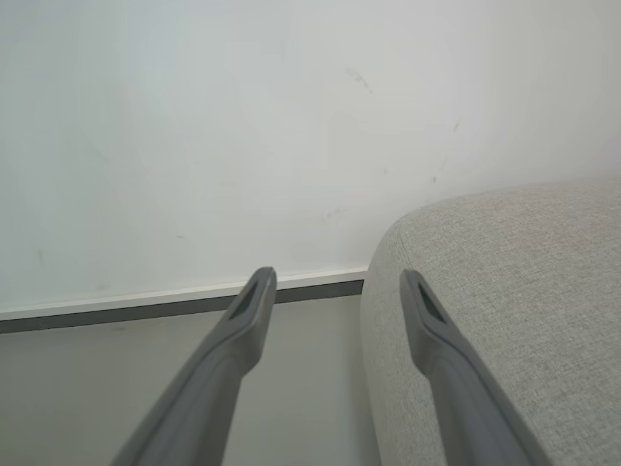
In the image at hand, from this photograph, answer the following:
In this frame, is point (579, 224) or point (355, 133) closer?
point (579, 224)

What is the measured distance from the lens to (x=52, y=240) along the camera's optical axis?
2.037 feet

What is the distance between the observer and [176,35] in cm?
45.5

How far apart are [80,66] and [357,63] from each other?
1.261ft

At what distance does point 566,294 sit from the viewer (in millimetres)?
176

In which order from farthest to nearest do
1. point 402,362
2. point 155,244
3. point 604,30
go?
point 155,244 > point 604,30 > point 402,362

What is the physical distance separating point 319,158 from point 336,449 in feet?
1.484

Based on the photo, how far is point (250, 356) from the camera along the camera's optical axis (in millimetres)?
84

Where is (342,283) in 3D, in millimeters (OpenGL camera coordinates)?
(68, -108, -675)

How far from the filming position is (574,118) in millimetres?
497

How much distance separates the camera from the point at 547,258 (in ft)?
0.669

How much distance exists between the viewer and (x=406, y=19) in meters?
0.437

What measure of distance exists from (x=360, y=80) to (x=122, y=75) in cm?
33.6

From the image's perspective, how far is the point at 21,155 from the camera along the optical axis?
1.765ft

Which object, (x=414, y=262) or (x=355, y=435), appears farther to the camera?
(x=355, y=435)

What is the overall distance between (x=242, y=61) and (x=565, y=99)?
505 mm

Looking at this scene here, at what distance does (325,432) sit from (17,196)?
644 mm

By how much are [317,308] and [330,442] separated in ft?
0.914

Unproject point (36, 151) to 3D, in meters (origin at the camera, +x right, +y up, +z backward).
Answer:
(-0.429, 0.127, -0.535)

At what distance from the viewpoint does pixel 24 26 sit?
448mm

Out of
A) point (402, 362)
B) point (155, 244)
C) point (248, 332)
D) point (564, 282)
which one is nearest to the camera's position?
point (248, 332)

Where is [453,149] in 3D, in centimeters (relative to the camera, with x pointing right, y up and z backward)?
(24.2, 14.3, -52.8)

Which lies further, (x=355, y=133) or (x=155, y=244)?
(x=155, y=244)
